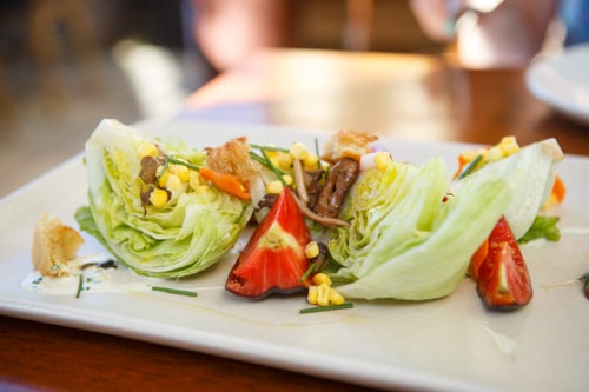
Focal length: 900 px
The real-world length of the iceberg lettuce wedge at [432, 223] comes to approximately 0.121m.
The estimated width of the crouton at [53, 246] is 0.024m.
The longest measurement of the green herb garnish at [325, 309] is around 0.025m.
The distance between the lens and the orange carrot slice at [225, 183] is 0.473m.
From the look of it, the tomato wedge at [273, 253] is 0.441m from the camera.
The direct distance between the crouton at [53, 246] and the orange carrot slice at [225, 183] works out to 0.095m.
Edge to edge, the iceberg lettuce wedge at [432, 223] spans 0.062m.
